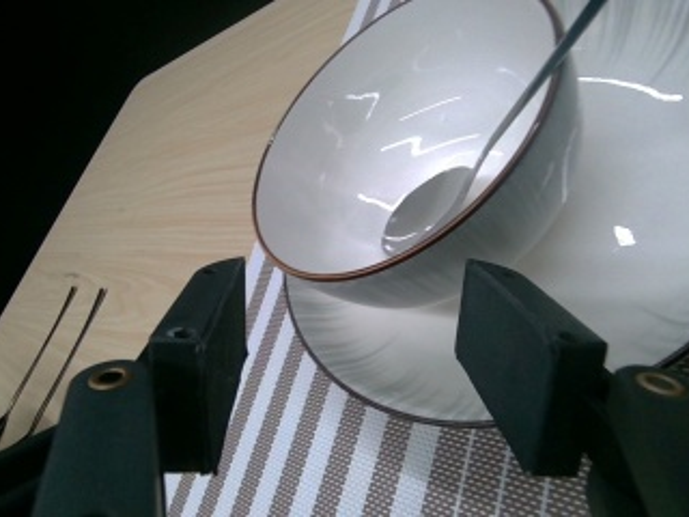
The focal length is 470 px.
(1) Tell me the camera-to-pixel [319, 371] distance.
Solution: 21.9 cm
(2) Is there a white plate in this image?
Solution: Yep
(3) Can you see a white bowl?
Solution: Yep
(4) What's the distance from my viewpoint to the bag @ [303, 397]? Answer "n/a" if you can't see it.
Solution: n/a
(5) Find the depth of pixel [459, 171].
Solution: 19.4 cm
